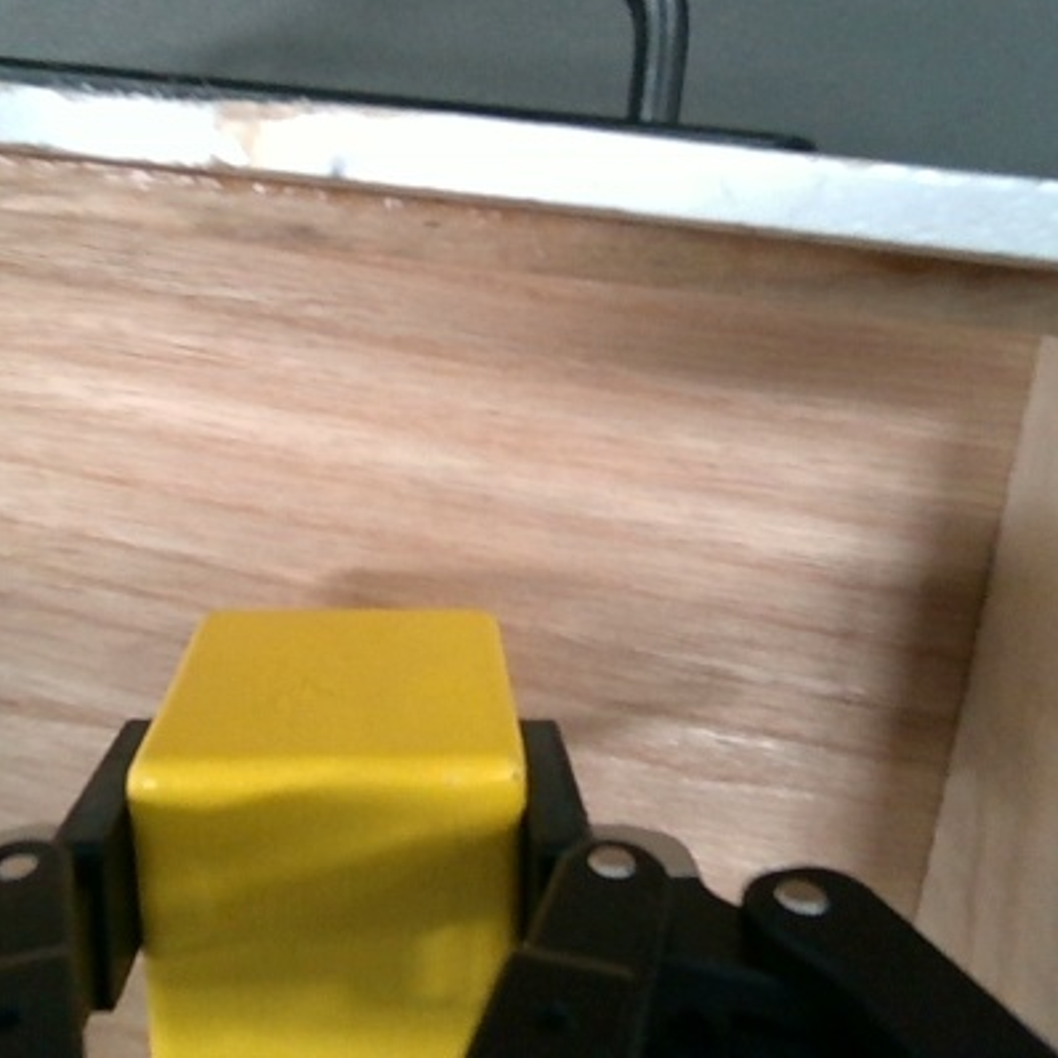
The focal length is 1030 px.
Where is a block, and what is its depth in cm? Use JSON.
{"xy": [330, 777], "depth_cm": 12.7}
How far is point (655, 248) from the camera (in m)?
0.135
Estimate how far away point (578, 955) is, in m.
0.096
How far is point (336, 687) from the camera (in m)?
0.146
